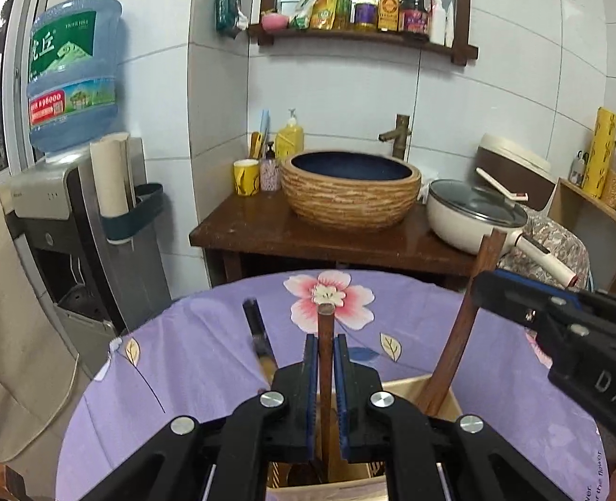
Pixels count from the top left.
Prompt: Am I right that the dark brown wooden chopstick at (325, 363) is closer to the camera than the spot at (187, 479), or not? (Y/N)
Response: N.

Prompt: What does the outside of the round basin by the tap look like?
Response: It has a rough, tan and brown texture like stacked strips of stone.

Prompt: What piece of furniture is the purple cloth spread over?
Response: Table

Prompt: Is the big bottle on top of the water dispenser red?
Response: No, it's blue.

